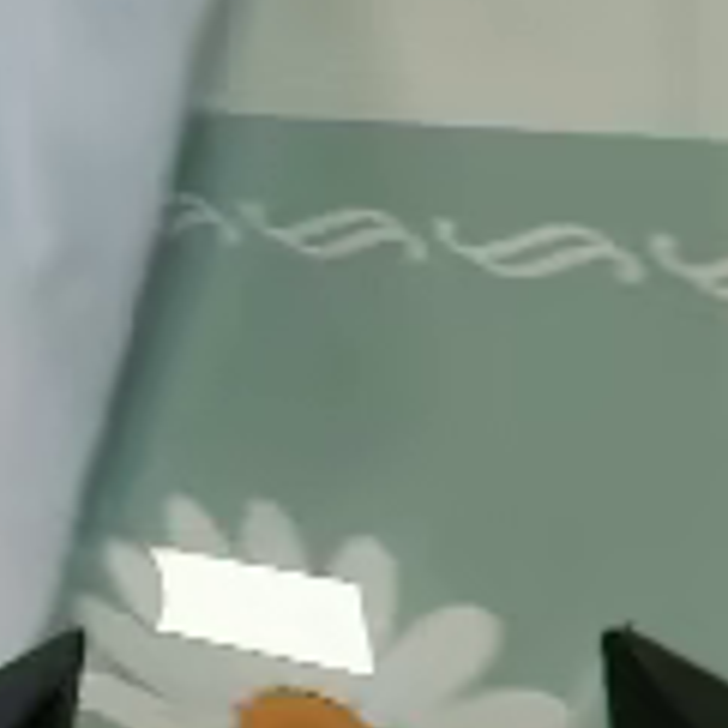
> Is pixel column 123, row 189 more remote from the camera than pixel column 189, row 670? Write 1 for yes and 0 for no.
0
> Is pixel column 297, row 460 more remote from the camera than pixel column 490, row 135? Write 1 for yes and 0 for no.
1
> What's the camera's distance to pixel column 376, row 712?
Looks like 270 mm.
> Range to pixel column 484, row 436?
Pixel column 484, row 436 sits about 236 mm away.
> How far off is pixel column 183, row 394 from whoever took this picture?
It's roughly 263 mm from the lens.
